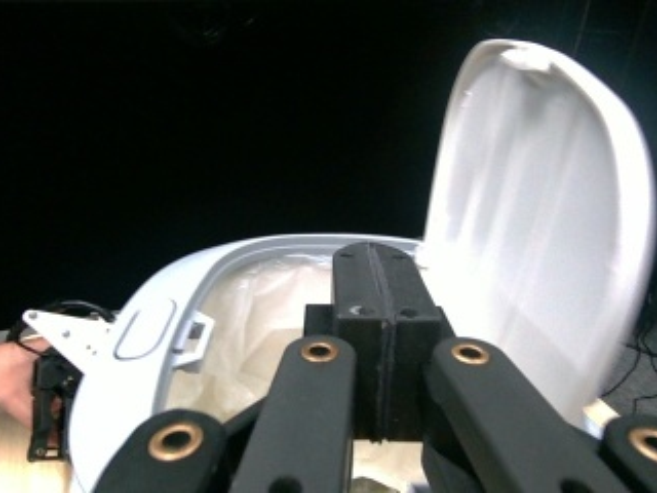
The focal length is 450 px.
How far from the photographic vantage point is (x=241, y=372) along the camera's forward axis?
0.947 feet

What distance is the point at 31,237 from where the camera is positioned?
3.879 feet

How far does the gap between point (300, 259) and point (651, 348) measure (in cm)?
165.3

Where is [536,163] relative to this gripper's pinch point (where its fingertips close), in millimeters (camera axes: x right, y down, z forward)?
(61, -34, 34)

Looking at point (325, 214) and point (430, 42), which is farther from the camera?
point (325, 214)

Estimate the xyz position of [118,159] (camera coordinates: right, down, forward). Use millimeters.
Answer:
(-540, -224, 1136)

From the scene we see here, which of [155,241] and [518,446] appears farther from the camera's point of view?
[155,241]

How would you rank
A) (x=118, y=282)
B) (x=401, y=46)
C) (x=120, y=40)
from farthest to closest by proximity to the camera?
(x=118, y=282)
(x=401, y=46)
(x=120, y=40)

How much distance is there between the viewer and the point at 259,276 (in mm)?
287

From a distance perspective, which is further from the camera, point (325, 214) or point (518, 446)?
point (325, 214)

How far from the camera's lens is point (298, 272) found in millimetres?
291

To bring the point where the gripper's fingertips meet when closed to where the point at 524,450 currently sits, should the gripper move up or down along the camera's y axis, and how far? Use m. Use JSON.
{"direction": "down", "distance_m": 0.018}

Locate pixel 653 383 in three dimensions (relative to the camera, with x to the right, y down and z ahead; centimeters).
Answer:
(99.1, 41.6, 136.1)

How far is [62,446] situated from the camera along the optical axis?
37.0 centimetres

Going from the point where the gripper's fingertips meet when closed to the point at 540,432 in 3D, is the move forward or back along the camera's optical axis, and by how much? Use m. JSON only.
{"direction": "back", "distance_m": 0.057}

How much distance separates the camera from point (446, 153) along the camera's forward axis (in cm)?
24.4

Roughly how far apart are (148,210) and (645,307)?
1.569 m

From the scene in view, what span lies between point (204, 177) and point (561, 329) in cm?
120.1

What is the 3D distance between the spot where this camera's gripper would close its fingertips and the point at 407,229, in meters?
1.477

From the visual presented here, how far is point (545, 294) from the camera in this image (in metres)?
0.131

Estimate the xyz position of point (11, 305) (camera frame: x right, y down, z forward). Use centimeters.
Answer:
(-91.7, 16.9, 127.1)

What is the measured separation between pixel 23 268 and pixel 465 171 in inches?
53.53

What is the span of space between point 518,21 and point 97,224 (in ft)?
4.384

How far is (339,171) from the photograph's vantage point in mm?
1352

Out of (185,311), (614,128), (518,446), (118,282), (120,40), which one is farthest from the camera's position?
(118,282)

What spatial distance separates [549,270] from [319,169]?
4.009ft

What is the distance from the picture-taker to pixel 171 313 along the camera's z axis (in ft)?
0.712
